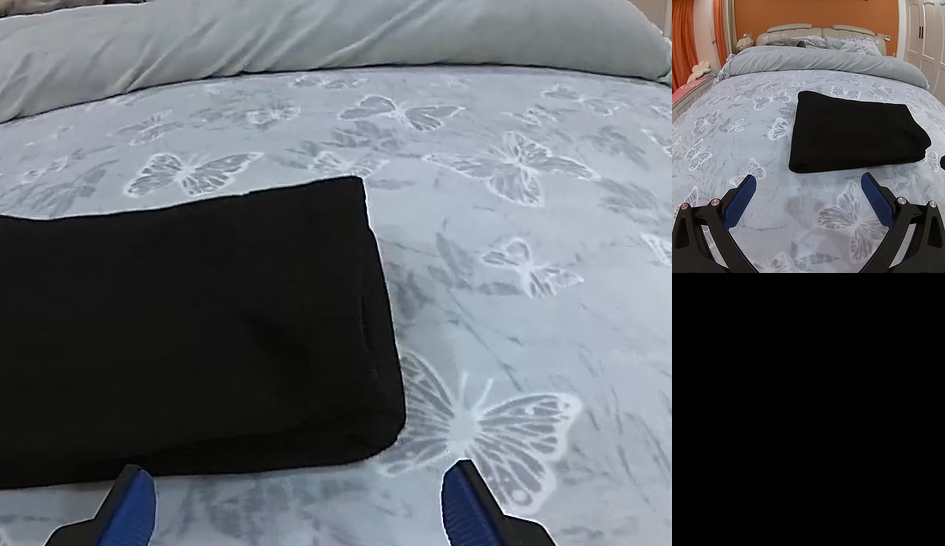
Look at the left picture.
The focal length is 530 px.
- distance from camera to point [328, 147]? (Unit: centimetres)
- 53.8 cm
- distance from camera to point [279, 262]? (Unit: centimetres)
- 26.8 cm
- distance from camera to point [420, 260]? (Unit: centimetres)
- 36.3 cm
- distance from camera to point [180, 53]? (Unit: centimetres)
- 81.9 cm
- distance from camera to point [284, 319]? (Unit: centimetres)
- 23.5 cm
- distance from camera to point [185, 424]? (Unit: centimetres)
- 20.2 cm
